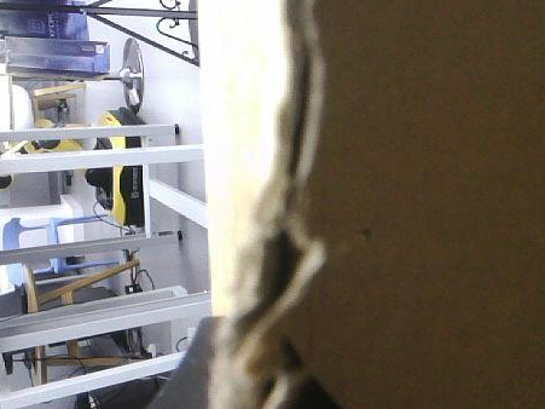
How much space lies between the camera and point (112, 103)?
3342 mm

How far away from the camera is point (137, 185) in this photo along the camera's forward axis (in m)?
3.15

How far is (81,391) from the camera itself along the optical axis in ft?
6.40

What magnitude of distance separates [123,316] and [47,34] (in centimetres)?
96.8

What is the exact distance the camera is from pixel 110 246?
3.09 metres

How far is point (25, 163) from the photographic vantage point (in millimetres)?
1565

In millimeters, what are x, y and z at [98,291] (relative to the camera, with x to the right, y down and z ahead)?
(-949, 473, 3215)

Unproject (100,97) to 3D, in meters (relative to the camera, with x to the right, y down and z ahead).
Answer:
(-1.019, -0.637, 3.493)

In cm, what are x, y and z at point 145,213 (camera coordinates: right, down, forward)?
(-65.2, 4.7, 303.3)

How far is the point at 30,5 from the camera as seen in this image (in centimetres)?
181.1

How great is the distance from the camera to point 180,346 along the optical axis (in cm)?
258.2

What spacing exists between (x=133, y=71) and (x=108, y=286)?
1174 millimetres

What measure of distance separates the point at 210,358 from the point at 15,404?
2051mm

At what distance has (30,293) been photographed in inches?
114.31

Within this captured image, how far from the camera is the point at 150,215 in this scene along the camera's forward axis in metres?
3.03
